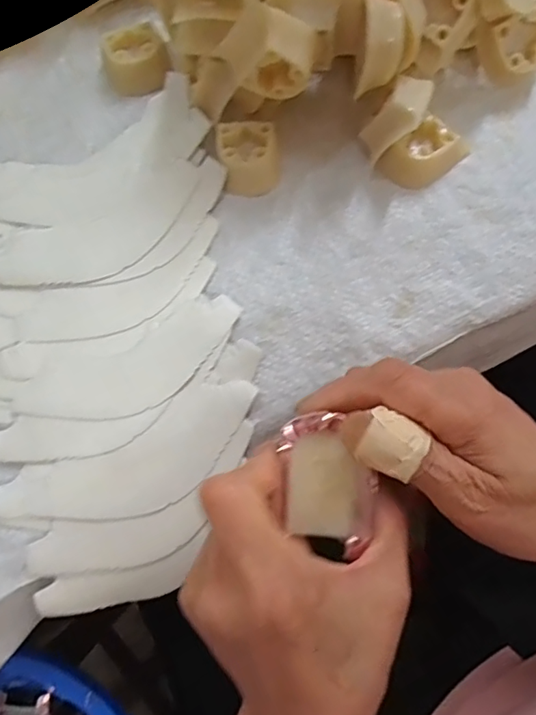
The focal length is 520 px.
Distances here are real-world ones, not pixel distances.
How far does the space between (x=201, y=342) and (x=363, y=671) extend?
15.7cm

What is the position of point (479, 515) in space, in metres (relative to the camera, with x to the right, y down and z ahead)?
(0.076, 0.057, 0.188)

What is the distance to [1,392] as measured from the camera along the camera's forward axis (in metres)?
0.260

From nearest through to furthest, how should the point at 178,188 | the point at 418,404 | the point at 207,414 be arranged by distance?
the point at 418,404 → the point at 207,414 → the point at 178,188

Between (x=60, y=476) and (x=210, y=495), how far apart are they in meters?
0.108

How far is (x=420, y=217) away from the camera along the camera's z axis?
11.22 inches

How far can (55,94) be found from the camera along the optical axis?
1.034 feet

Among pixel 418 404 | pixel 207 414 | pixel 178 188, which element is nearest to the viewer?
pixel 418 404

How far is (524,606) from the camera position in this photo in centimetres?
30.7

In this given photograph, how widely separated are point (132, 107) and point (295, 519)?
25.4 cm

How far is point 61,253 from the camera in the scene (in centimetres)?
27.7

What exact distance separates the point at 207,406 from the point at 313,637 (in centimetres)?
11.5

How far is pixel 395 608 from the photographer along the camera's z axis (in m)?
0.195

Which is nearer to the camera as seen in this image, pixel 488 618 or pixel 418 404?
pixel 418 404

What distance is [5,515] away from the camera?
0.810 feet

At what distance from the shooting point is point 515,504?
186mm

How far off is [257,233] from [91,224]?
0.291ft

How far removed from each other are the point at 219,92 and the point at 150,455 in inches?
7.65

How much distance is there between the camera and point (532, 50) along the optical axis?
287 mm

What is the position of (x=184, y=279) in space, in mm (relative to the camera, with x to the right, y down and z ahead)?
(-44, -41, 275)

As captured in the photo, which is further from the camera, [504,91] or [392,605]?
[504,91]

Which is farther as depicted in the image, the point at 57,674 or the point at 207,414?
the point at 57,674

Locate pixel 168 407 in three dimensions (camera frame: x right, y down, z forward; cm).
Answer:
(-4.8, 2.4, 25.5)
